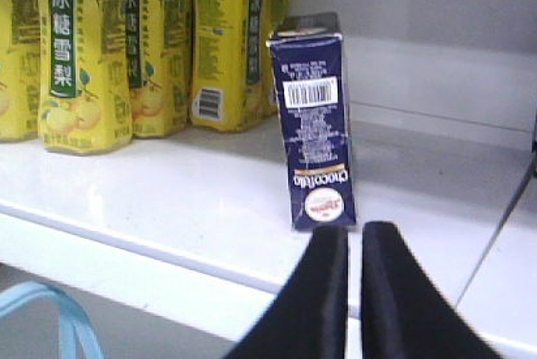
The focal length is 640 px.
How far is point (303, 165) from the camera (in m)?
0.381
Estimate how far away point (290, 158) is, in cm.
38.2
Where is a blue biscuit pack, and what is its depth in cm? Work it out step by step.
Pixel: (306, 48)
Edges: (281, 125), (347, 117)
Size in pixels = √((347 − 281)² + (125 − 117)²) = 66 px
Actual size ≈ 3.9 cm
Distance from the camera = focal length × actual size ÷ size in pixels = 640 × 3.9 ÷ 66 = 37.8 cm
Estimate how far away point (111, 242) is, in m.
0.382
